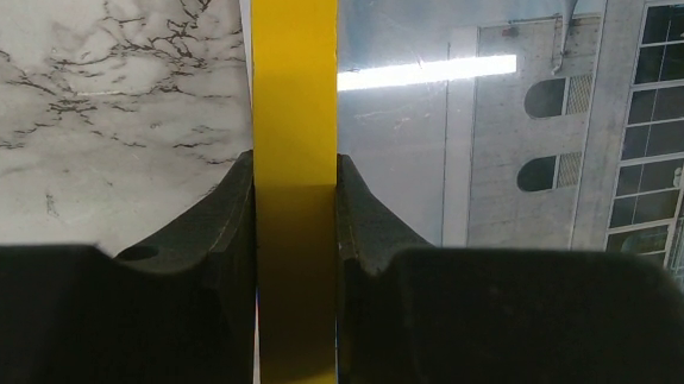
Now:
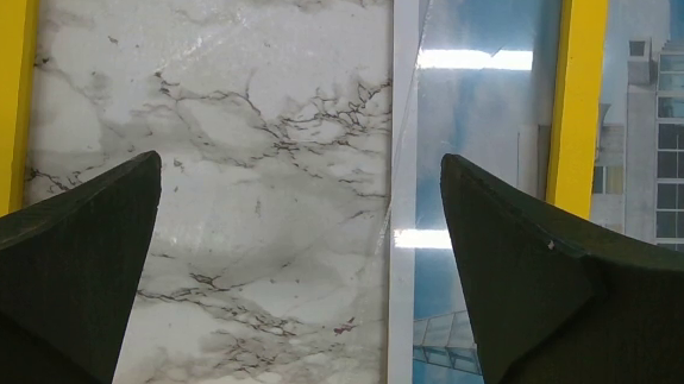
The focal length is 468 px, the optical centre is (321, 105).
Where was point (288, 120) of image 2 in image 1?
[65, 63]
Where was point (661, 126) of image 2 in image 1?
[651, 10]
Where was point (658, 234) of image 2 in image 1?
[623, 156]
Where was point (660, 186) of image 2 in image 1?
[636, 94]
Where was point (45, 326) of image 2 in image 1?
on the gripper
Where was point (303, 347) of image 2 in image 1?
hidden
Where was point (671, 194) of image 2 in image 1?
[648, 104]
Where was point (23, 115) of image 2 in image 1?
out of view
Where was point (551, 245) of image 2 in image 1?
on the gripper
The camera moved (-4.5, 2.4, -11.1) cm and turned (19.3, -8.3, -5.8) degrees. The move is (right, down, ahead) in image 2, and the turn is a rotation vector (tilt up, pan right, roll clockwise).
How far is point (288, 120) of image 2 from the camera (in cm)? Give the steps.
In image 1: (65, 63)
Lens distortion: small
With the camera's turn undone = (65, 63) rotated by (-19.3, 8.3, 5.8) degrees = (141, 199)
Shift in x = 141 − 288 = -147 px
Pixels from centre = 141 − 321 = -180 px
Depth = (focal length × move right − pixels from centre × move ahead) / shift = (468 × (-4.5) − (-180) × (-11.1)) / (-147) = (-2106 − 1998) / (-147) = -4104 / (-147) = 27.9 cm
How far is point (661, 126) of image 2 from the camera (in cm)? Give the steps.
In image 1: (651, 10)
Lens distortion: small
With the camera's turn undone = (651, 10) rotated by (-19.3, 8.3, 5.8) degrees = (766, 209)
Shift in x = 766 − 661 = 105 px
Pixels from centre = 766 − 321 = 445 px
Depth = (focal length × move right − pixels from centre × move ahead) / shift = (468 × (-4.5) − 445 × (-11.1)) / 105 = (-2106 − (-4939.5)) / 105 = 2833.5 / 105 = 27.0 cm
